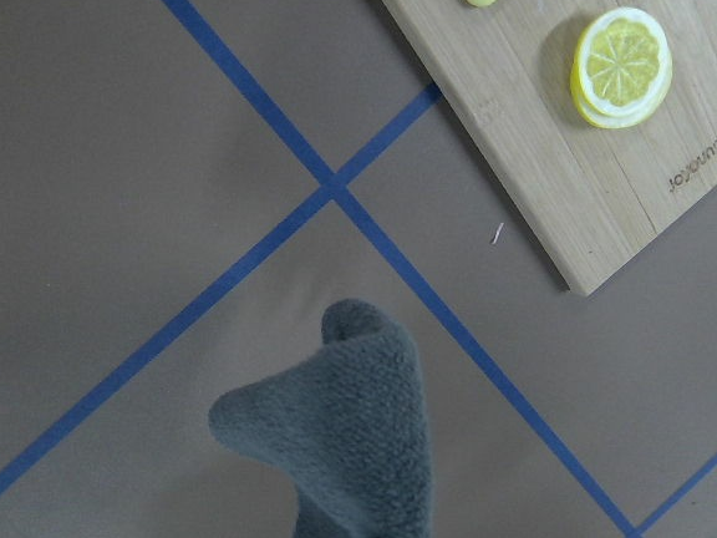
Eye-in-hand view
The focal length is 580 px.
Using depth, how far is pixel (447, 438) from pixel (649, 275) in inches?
approximately 7.2 inches
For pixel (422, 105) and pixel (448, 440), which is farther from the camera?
pixel (448, 440)
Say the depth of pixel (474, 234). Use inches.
approximately 14.3 inches
